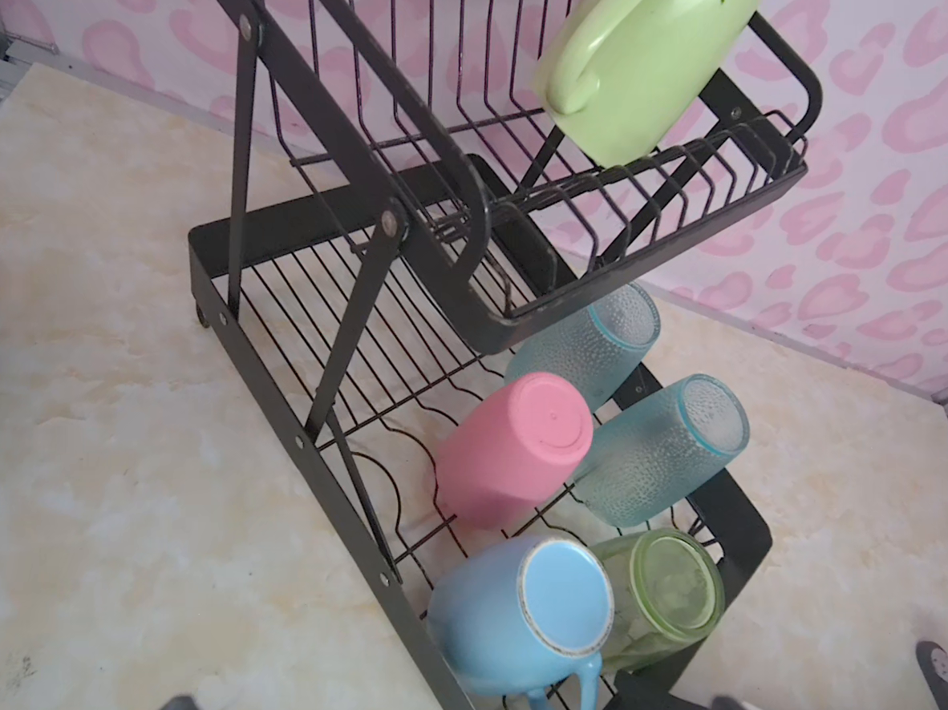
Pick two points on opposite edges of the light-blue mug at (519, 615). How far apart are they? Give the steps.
Real span ≈ 8.9 cm
Endpoints: (505, 695), (534, 537)
Span in pixels = √((534 - 505)² + (695 - 537)²) = 161 px
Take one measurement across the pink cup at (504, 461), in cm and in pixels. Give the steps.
Real span ≈ 11.9 cm
Endpoints: (452, 514), (576, 390)
Span in pixels = √((576 - 452)² + (514 - 390)²) = 175 px
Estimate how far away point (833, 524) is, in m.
0.563
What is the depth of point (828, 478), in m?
0.592
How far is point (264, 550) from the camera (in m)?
0.359
